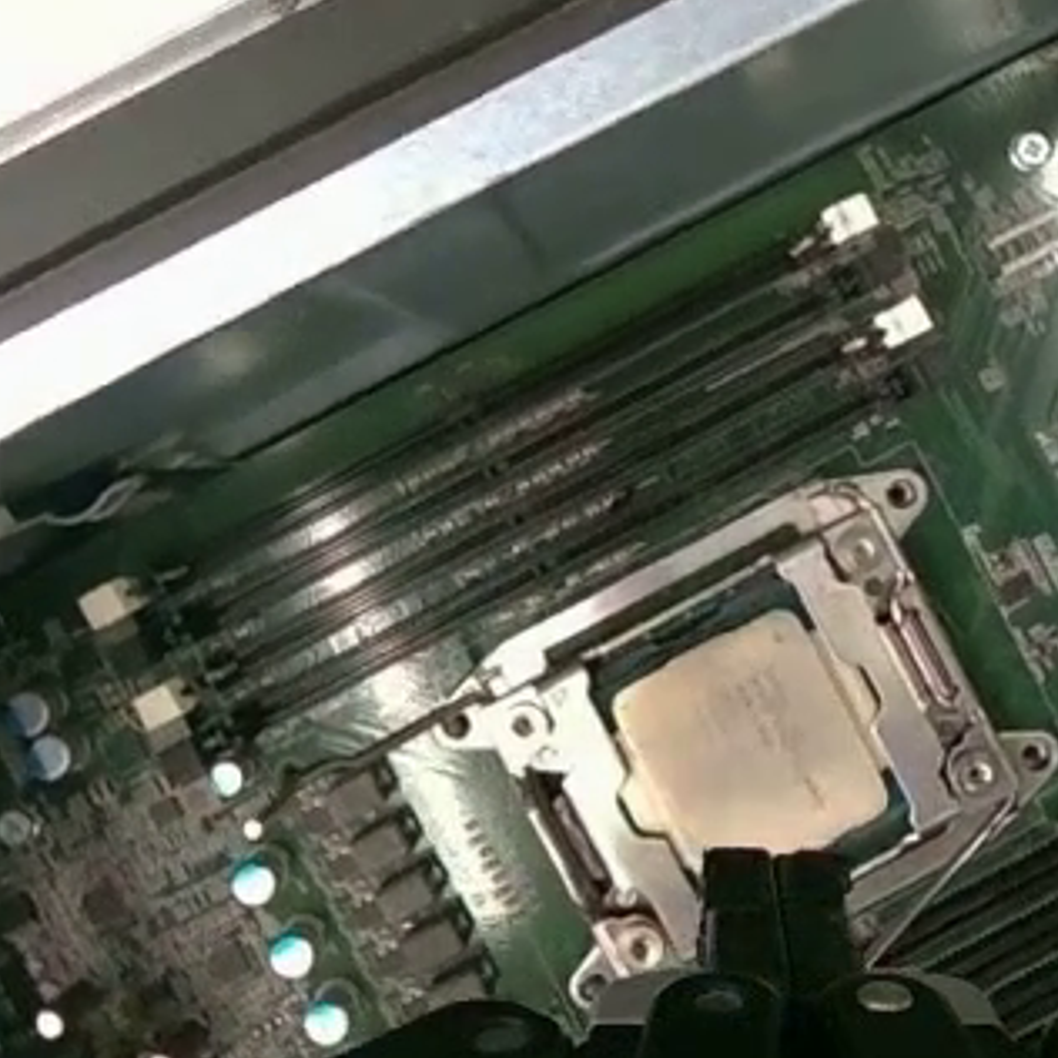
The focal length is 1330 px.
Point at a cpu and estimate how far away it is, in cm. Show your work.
Location: (761, 738)
Endpoints: (629, 807), (850, 703)
Size in pixels = sqrt((850 - 629)^2 + (807 - 703)^2) = 244 px
Physical size ≈ 4.5 cm
Depth = focal length * physical size / size in pixels = 1330 * 4.5 / 244 = 24.5 cm
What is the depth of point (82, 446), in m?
0.20
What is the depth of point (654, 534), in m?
0.25
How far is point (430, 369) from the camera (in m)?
0.25
